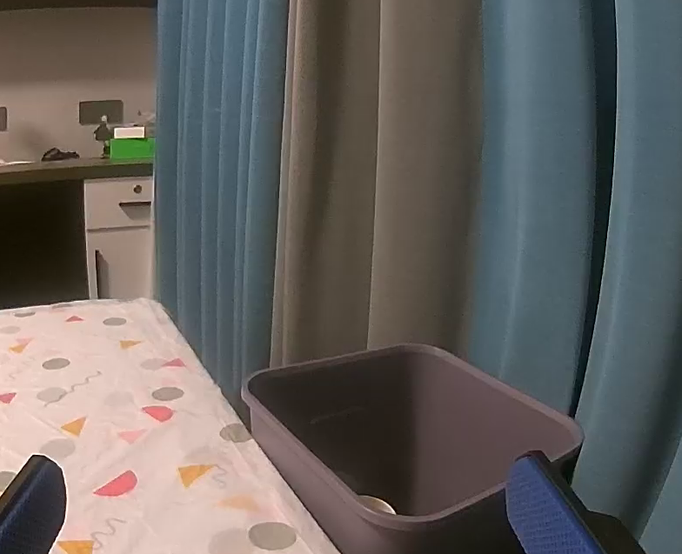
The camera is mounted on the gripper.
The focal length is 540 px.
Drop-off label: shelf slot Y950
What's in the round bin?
The bin is rectangular, with a small pale object inside
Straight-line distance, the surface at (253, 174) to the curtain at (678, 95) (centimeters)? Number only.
56
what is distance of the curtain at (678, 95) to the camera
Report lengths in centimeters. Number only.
30
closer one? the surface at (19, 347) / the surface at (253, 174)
surface at (19, 347)
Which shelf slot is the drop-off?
Slot Y950
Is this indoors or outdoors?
Indoors
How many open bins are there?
Just one
